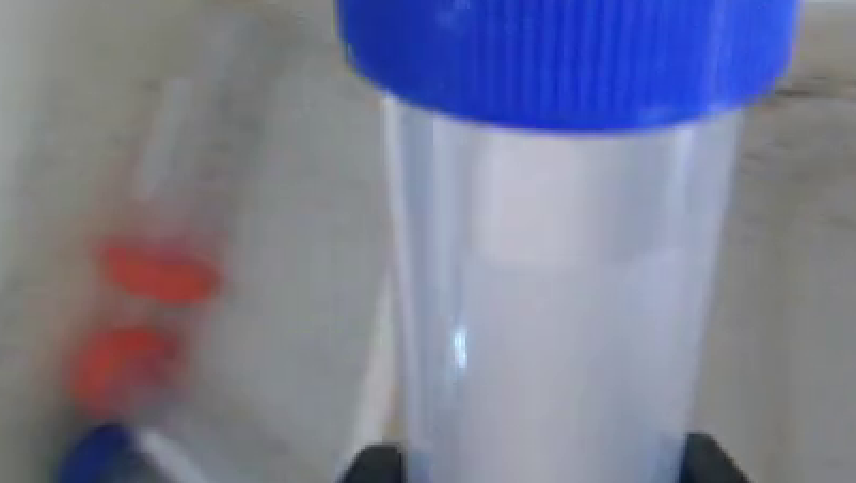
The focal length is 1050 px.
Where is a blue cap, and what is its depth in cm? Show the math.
Position in the image: (101, 454)
Endpoints: (71, 447), (111, 481)
Apparent span = √((111 − 71)² + (481 − 447)²) = 52 px
Real span ≈ 1.9 cm
Distance = focal length × real span / apparent span = 1050 × 1.9 / 52 = 38.4 cm
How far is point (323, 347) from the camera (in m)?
0.361
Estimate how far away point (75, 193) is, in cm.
34.1
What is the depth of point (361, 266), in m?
0.355
